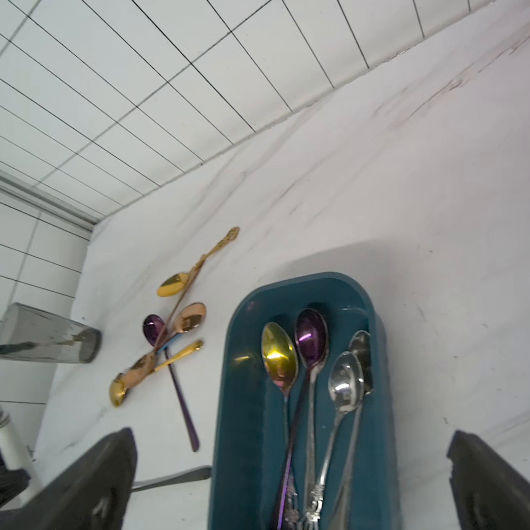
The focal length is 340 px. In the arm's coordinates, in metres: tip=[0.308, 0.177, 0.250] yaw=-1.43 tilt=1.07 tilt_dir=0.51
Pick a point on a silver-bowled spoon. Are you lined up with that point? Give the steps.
Silver-bowled spoon: pixel (345, 381)
Where the gripper would land if lowered straight down: (455, 455)
Error right in the picture: about -0.080 m
Error up in the picture: about 0.056 m
Picture right, in the arm's axes = (cos(yaw), sin(yaw)) = (cos(-1.43), sin(-1.43)) = (0.140, -0.990)
Picture up, in the arm's axes = (-sin(yaw), cos(yaw)) = (0.990, 0.140)
Move = error right * picture right + error up * picture up = -0.080 * (0.140, -0.990) + 0.056 * (0.990, 0.140) = (0.044, 0.087) m
Goal = tip + move = (0.308, 0.177) + (0.044, 0.087) = (0.352, 0.264) m
Length of the move = sqrt(0.044^2 + 0.087^2) = 0.097 m
Lined up (within 0.02 m)? 0.097 >= 0.02, so no
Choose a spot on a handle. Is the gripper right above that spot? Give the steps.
Handle: pixel (195, 345)
Where the gripper would land if lowered straight down: (455, 455)
Error right in the picture: about -0.310 m
Error up in the picture: about 0.123 m
Picture right, in the arm's axes = (cos(yaw), sin(yaw)) = (cos(-1.43), sin(-1.43)) = (0.140, -0.990)
Picture up, in the arm's axes = (-sin(yaw), cos(yaw)) = (0.990, 0.140)
Move = error right * picture right + error up * picture up = -0.310 * (0.140, -0.990) + 0.123 * (0.990, 0.140) = (0.078, 0.324) m
Goal = tip + move = (0.308, 0.177) + (0.078, 0.324) = (0.386, 0.501) m
Length of the move = sqrt(0.078^2 + 0.324^2) = 0.333 m
Lined up (within 0.02 m)? 0.333 >= 0.02, so no
